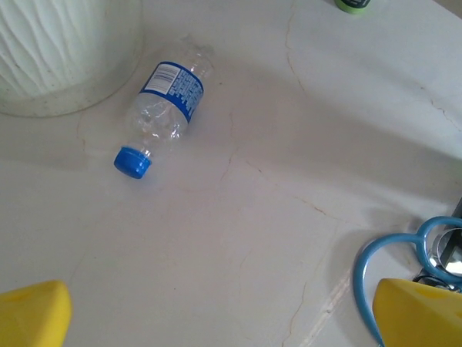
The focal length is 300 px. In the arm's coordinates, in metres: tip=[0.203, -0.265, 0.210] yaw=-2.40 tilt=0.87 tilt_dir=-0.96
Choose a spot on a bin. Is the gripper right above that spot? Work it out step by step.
Bin: pixel (38, 52)
Going straight down, the gripper lands at: (188, 309)
Gap right in the image: about -0.130 m
Gap up in the image: about 0.184 m
Image right, in the arm's axes = (cos(yaw), sin(yaw)) = (cos(-2.40), sin(-2.40)) = (-0.737, -0.675)
Image up, in the arm's axes = (-sin(yaw), cos(yaw)) = (0.675, -0.737)
Move = gap right * image right + gap up * image up = -0.130 * (-0.737, -0.675) + 0.184 * (0.675, -0.737) = (0.220, -0.048) m
Goal = tip + move = (0.203, -0.265) + (0.220, -0.048) = (0.423, -0.313) m
Length of the move = sqrt(0.220^2 + (-0.048)^2) = 0.225 m
Lined up (within 0.02 m)? 0.225 >= 0.02, so no
